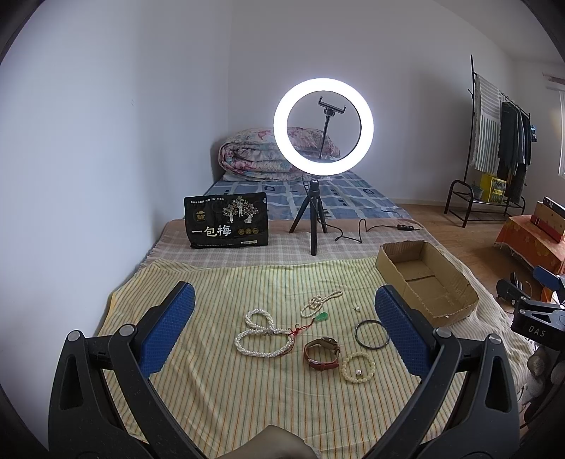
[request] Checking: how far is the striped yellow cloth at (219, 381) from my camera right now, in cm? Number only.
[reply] 25.8
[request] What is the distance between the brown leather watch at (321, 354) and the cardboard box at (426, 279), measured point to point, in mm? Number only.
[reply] 348
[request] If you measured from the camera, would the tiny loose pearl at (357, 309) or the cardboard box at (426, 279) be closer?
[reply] tiny loose pearl
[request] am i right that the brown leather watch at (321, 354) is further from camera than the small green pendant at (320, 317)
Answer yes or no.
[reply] no
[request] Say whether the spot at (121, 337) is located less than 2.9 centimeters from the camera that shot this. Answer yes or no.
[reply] no
